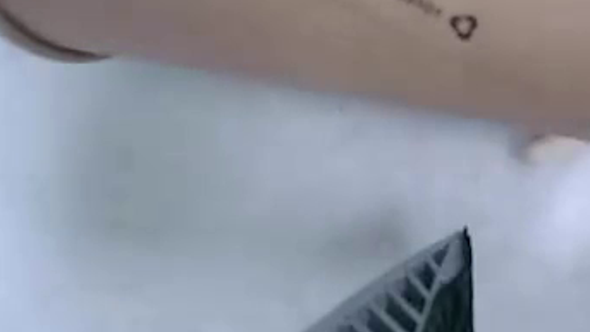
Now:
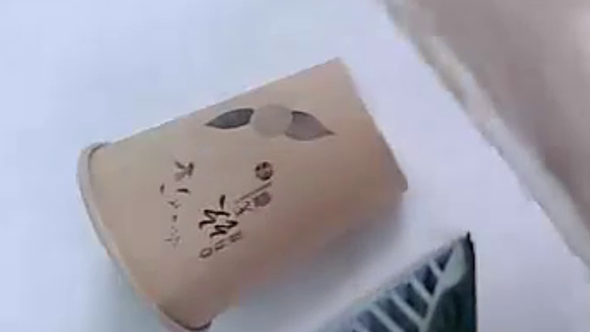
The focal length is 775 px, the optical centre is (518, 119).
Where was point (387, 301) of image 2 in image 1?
on the gripper
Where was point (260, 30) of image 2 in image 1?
out of view
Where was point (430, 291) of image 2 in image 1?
on the gripper
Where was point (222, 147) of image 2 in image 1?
out of view
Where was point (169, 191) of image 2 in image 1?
out of view
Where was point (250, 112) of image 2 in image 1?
out of view
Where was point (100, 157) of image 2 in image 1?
out of view
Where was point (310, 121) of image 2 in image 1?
out of view
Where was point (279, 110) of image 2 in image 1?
out of view
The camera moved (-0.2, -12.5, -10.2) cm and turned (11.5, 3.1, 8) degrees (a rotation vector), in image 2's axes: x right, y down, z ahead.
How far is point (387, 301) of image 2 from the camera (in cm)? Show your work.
Match in image 1: it moves with the camera, so can't triangulate
Depth ≈ 10.8 cm
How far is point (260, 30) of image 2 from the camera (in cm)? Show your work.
Match in image 1: out of view, so can't triangulate
Depth ≈ 33.0 cm
